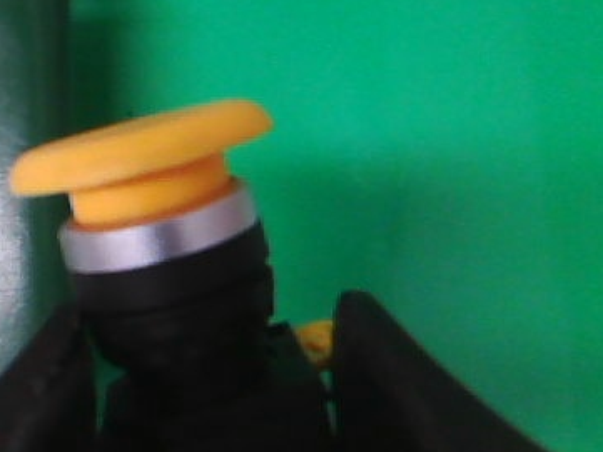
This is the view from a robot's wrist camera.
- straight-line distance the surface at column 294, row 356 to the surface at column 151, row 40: 0.19 m
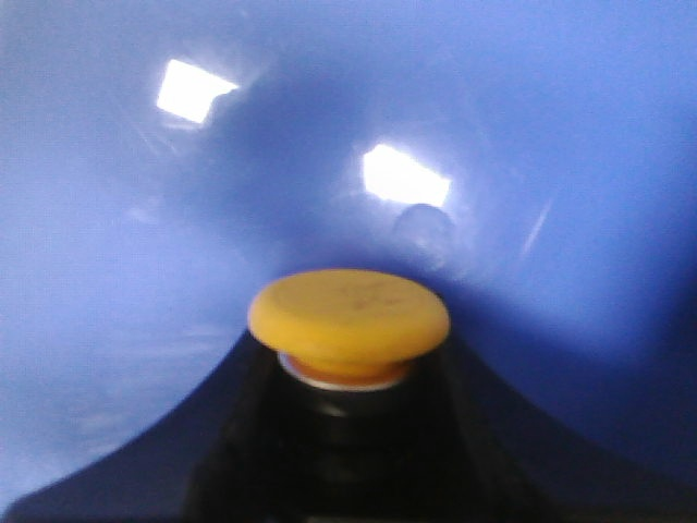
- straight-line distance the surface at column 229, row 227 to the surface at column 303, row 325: 0.03 m
